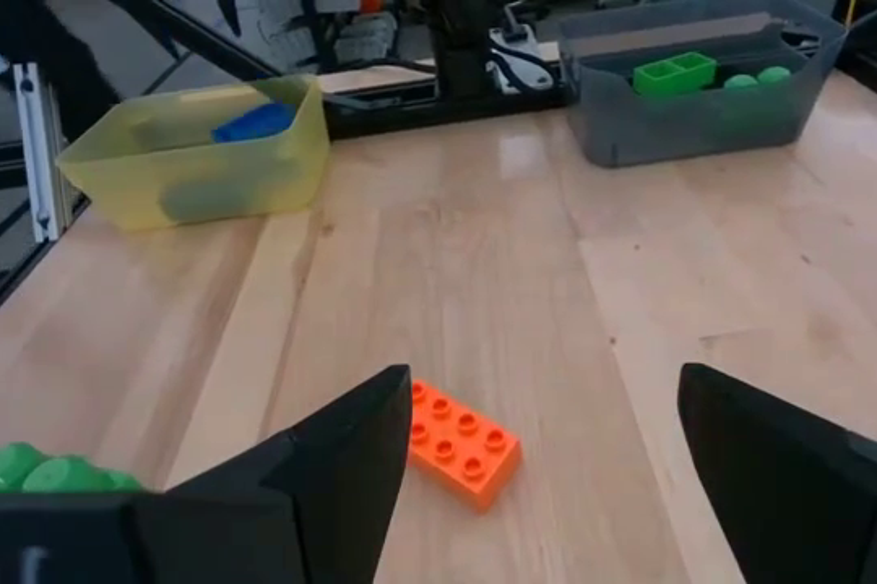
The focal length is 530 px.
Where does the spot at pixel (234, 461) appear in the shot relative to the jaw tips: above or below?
below

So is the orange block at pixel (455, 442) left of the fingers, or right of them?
left

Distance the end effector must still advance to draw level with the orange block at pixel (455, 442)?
0.098 m

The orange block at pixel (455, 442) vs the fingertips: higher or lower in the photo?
lower

